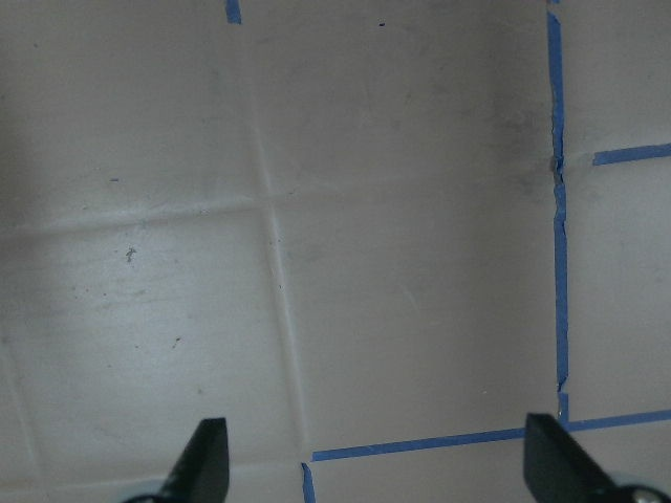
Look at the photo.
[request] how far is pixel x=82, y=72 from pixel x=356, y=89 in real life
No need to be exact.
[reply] approx. 22 centimetres
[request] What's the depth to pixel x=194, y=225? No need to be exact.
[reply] approx. 41 centimetres
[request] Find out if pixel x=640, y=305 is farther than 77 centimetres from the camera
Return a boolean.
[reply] false
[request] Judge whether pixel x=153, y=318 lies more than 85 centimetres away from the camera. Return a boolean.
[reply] false
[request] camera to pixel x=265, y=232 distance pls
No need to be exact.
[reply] approx. 41 centimetres
